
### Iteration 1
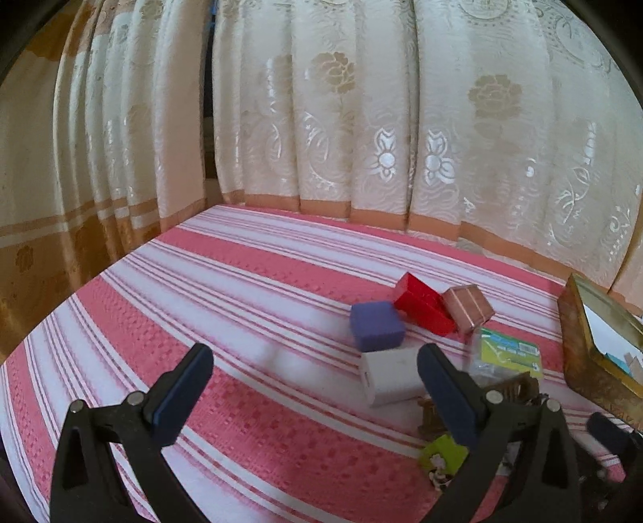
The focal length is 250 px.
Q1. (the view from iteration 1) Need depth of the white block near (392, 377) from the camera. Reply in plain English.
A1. It's 14.9 centimetres away.


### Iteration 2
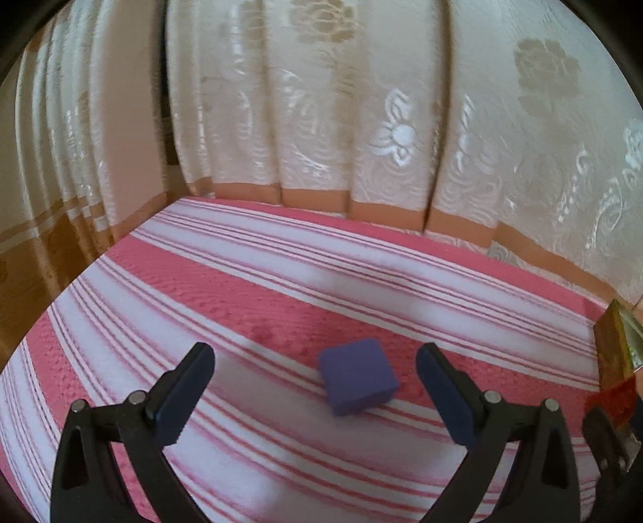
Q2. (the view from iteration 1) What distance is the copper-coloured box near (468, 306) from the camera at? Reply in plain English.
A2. The depth is 18.7 centimetres.

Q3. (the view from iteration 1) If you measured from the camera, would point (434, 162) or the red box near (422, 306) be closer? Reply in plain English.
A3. The nearer one is the red box near (422, 306).

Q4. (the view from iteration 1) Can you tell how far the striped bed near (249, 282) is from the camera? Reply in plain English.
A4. That's 27.2 centimetres.

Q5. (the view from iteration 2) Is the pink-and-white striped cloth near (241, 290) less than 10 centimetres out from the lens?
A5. No.

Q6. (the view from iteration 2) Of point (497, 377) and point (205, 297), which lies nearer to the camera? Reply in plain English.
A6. Point (497, 377), it seems.

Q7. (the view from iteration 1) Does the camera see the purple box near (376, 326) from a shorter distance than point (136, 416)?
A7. No.

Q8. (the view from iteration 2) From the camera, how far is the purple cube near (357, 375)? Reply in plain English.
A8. 13.1 centimetres from the camera.

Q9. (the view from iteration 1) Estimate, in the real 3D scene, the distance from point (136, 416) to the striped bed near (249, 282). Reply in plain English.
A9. They're about 22.3 centimetres apart.

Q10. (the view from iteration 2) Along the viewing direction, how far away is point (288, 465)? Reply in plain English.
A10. 10.5 centimetres or so.

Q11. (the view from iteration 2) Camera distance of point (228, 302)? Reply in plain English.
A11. Somewhere near 19.9 centimetres.

